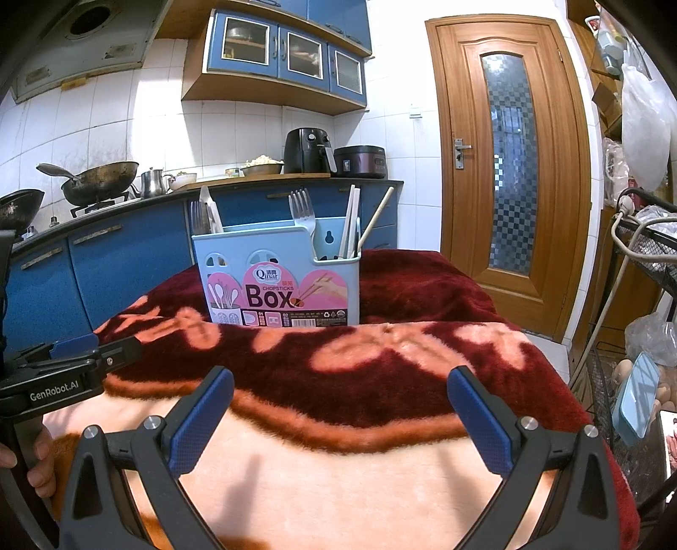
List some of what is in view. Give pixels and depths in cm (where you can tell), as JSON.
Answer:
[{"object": "light blue utensil box", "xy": [277, 283], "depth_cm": 25.9}, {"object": "wooden door", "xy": [508, 169], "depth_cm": 102.6}, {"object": "wooden chopstick", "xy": [376, 215]}, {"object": "fork", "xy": [301, 212], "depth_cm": 28.9}]

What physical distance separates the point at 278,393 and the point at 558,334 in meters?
1.565

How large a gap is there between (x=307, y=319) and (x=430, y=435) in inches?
6.97

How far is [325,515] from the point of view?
0.093 m

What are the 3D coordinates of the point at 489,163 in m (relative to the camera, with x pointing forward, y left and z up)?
(1.081, -0.795, 0.687)

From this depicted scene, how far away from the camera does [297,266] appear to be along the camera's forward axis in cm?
25.3

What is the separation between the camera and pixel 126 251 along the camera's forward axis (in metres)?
0.518

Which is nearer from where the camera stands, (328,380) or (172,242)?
(328,380)

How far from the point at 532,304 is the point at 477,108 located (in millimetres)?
1116

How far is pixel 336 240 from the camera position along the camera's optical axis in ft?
0.984

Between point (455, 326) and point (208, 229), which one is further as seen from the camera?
point (208, 229)

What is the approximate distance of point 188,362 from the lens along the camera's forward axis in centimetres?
20.9

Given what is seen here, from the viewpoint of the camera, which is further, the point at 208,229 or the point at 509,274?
the point at 509,274

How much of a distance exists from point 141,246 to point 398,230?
140.5cm

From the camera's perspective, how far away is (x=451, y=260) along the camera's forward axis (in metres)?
1.415

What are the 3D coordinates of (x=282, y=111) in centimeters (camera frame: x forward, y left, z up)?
(126.0, 34.3, 109.7)

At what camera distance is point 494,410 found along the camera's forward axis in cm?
7.1

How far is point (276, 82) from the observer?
0.893m
